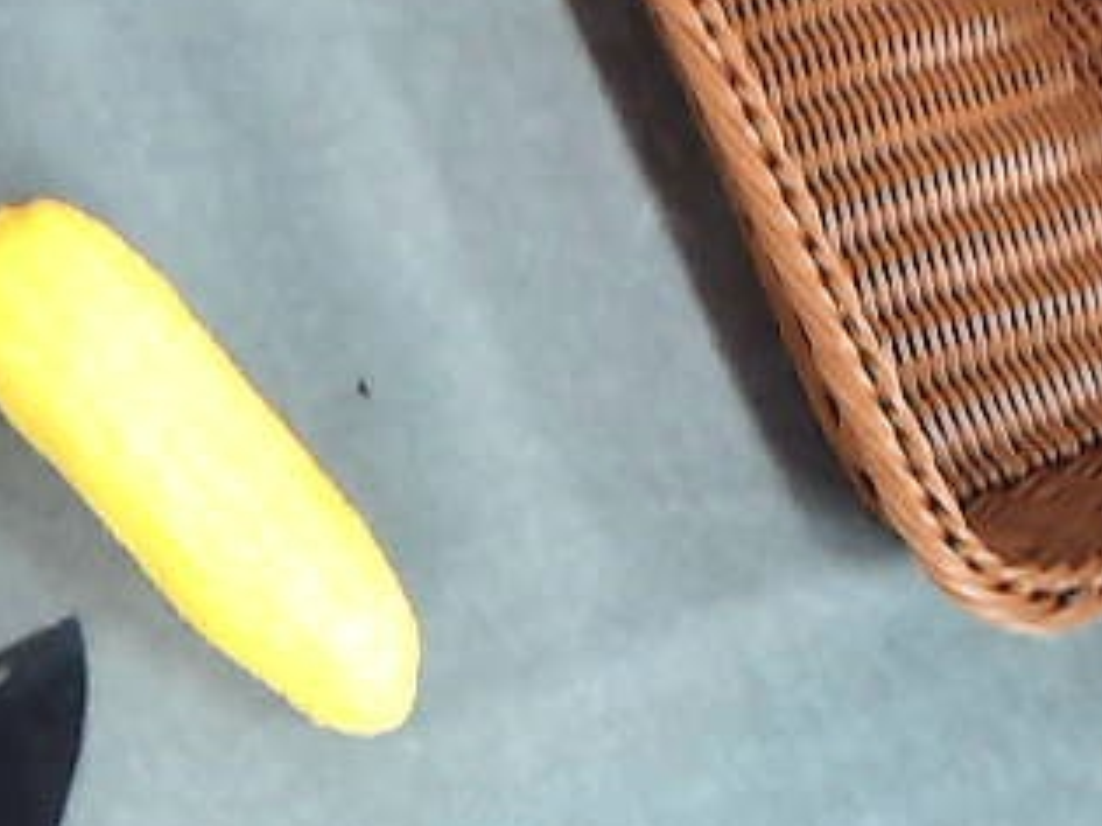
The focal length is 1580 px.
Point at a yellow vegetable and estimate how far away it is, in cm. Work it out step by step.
Position in the image: (57, 316)
Endpoints: (116, 530), (263, 400)
Size in pixels = √((263 - 116)² + (530 - 400)²) = 196 px
True size ≈ 3.9 cm
Distance from the camera = focal length × true size / size in pixels = 1580 × 3.9 / 196 = 31.4 cm
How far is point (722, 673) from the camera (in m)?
0.392
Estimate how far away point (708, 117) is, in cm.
38.8
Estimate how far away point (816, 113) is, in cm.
45.6
